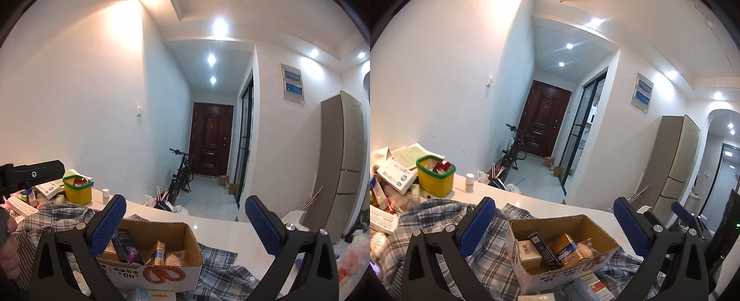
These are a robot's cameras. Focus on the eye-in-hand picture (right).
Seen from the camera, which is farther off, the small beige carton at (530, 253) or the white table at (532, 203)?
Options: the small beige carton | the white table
the white table
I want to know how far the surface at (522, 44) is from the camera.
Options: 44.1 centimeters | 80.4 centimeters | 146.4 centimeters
146.4 centimeters
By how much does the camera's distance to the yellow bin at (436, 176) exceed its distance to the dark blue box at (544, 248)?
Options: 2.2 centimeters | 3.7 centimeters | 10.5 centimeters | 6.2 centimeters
6.2 centimeters
